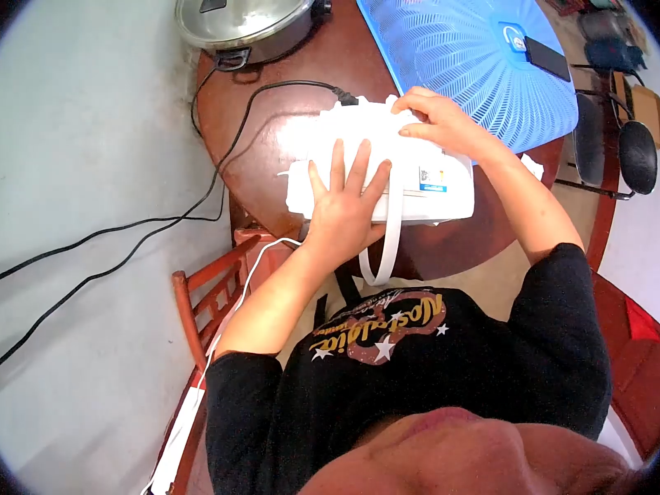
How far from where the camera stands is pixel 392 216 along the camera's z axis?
1.078ft

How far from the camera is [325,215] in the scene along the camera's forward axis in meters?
0.32

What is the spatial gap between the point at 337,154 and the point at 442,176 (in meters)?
0.15

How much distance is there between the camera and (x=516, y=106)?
1.125 feet

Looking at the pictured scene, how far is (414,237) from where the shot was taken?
2.272ft

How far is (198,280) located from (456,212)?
701 millimetres

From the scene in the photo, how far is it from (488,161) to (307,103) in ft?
2.12

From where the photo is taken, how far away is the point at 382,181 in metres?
0.31

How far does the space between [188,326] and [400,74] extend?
0.82 m

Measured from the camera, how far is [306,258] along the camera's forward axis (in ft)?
1.04

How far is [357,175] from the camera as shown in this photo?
0.31 metres

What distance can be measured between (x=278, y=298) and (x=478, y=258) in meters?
0.59

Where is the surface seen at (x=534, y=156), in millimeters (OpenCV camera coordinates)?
(606, -270, 531)

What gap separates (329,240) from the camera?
31.2 centimetres

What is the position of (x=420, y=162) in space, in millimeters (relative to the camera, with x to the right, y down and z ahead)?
(127, -120, 326)

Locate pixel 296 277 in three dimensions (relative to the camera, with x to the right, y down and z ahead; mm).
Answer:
(-42, 38, 318)

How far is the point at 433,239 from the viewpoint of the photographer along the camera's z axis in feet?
2.20
